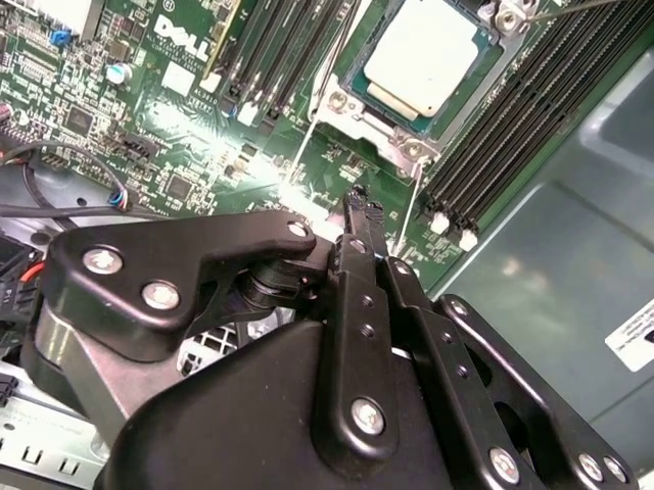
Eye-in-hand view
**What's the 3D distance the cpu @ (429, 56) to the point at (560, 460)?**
about 16.8 centimetres

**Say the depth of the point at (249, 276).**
about 10.9 centimetres

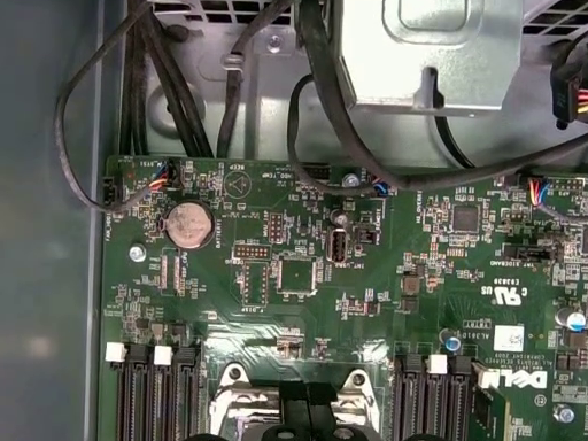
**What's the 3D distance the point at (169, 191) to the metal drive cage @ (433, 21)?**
about 13.0 centimetres

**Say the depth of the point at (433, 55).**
about 12.1 centimetres

